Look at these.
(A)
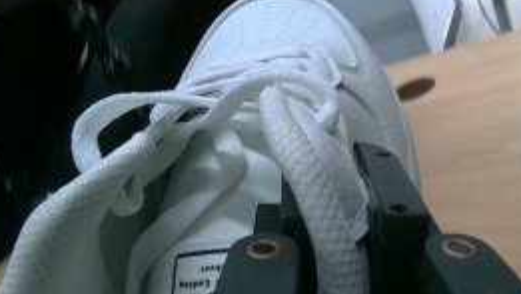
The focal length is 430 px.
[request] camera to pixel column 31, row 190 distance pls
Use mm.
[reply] 428 mm
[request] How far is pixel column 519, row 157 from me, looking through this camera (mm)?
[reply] 285 mm
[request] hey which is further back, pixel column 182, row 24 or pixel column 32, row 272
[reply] pixel column 182, row 24
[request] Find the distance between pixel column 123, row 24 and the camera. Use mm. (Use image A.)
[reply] 471 mm
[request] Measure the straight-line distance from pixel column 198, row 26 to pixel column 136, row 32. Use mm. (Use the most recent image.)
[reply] 108 mm
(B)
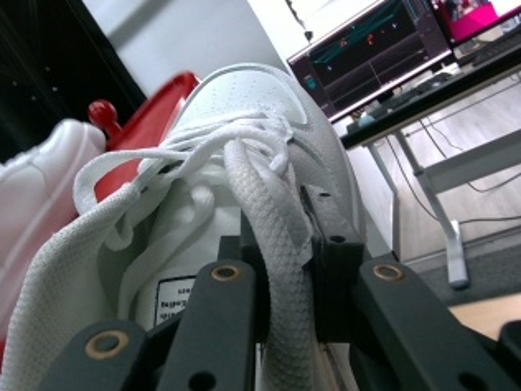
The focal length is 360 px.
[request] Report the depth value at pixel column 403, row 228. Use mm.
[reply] 2132 mm
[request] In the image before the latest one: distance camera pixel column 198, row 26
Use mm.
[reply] 361 mm
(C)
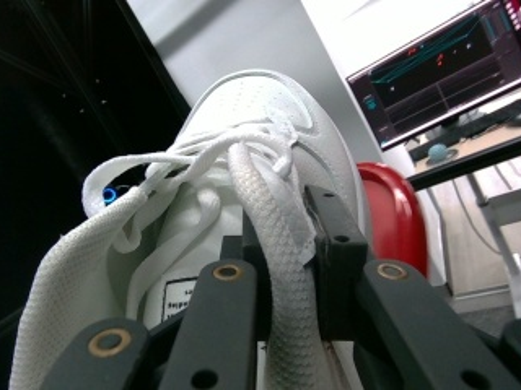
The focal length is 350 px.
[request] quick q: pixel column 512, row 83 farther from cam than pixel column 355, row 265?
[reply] yes
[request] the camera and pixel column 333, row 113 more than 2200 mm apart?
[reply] no
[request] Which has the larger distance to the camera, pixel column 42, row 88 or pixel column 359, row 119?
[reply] pixel column 359, row 119
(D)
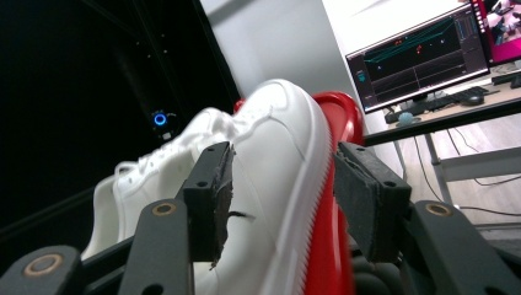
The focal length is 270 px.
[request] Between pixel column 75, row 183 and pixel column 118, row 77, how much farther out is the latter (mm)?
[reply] 280 mm
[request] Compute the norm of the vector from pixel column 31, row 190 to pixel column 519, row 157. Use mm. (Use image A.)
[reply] 423 mm
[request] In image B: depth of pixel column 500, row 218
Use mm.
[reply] 1699 mm
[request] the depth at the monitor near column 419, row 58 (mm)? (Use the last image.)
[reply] 1407 mm
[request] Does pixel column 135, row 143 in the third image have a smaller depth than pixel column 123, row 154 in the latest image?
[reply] no
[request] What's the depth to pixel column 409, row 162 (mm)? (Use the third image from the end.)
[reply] 1660 mm
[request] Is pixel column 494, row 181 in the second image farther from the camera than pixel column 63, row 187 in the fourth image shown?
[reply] yes
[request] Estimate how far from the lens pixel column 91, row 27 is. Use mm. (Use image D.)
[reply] 1269 mm
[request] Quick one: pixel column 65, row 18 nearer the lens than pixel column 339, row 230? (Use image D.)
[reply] no
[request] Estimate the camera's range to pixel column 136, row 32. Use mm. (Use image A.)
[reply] 441 mm
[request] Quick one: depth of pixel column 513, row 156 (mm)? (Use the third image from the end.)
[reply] 1529 mm
